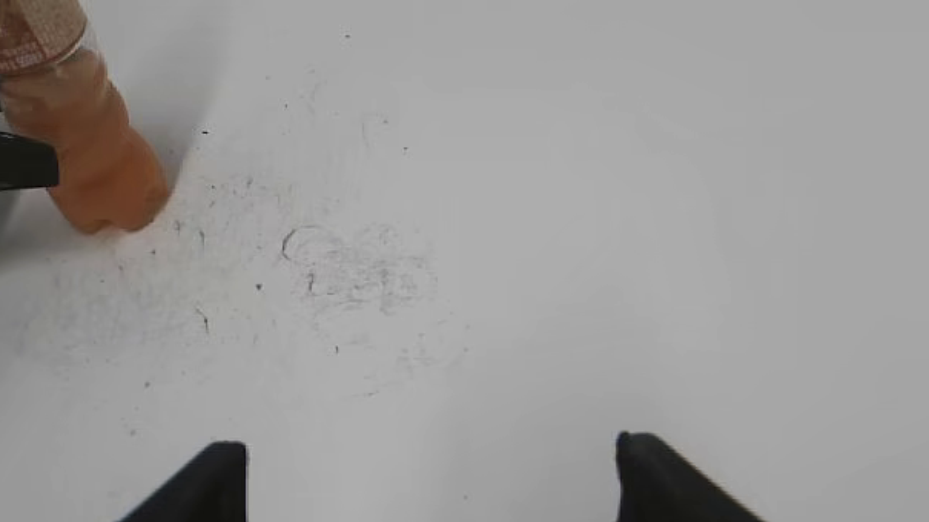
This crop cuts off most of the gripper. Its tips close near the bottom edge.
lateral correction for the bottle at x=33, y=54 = left
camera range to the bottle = 33.8 centimeters
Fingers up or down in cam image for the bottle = up
